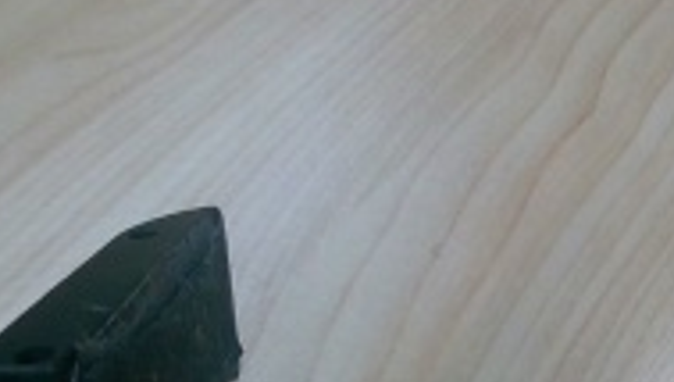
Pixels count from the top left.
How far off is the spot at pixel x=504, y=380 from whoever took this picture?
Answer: The camera is 19.1 cm from the spot at pixel x=504, y=380.
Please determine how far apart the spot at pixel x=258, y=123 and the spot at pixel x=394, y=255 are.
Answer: I'd say 5.7 cm.
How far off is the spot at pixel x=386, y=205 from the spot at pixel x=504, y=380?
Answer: About 5.9 cm apart.
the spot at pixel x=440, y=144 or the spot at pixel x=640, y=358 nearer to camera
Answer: Going with the spot at pixel x=640, y=358.
